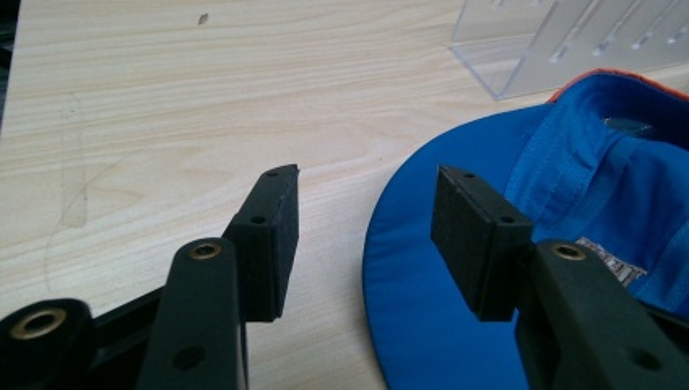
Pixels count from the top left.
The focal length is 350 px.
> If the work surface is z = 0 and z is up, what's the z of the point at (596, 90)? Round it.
around 4 centimetres
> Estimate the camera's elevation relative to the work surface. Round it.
around 15 centimetres
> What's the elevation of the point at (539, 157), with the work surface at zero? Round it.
around 3 centimetres
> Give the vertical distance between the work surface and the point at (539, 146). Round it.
around 4 centimetres
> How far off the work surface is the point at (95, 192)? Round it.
around 0 centimetres
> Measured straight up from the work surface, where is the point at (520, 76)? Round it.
around 2 centimetres
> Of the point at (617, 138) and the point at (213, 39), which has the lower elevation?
the point at (213, 39)
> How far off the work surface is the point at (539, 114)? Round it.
around 4 centimetres
